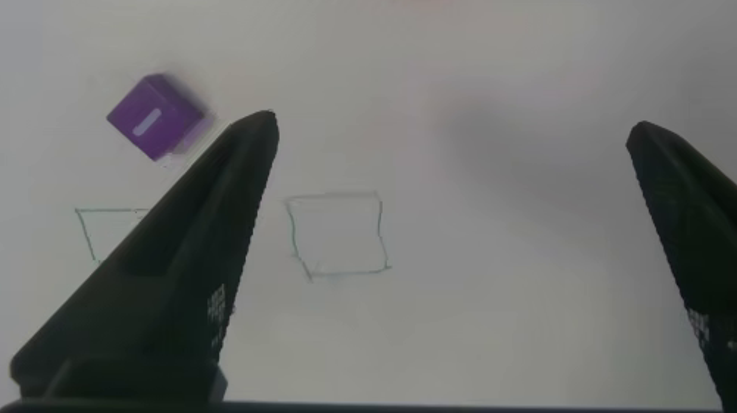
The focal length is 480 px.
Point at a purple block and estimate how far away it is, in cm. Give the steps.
Location: (156, 116)
Opposite edges: (131, 142), (178, 91)
Size in the image = sqrt((178 - 131)**2 + (142 - 91)**2) = 69 px
Real size ~ 3.2 cm
Distance from the camera = focal length * real size / size in the image = 480 * 3.2 / 69 = 22.3 cm
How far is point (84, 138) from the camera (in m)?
0.240
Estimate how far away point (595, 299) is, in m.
0.278
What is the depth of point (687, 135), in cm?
25.1
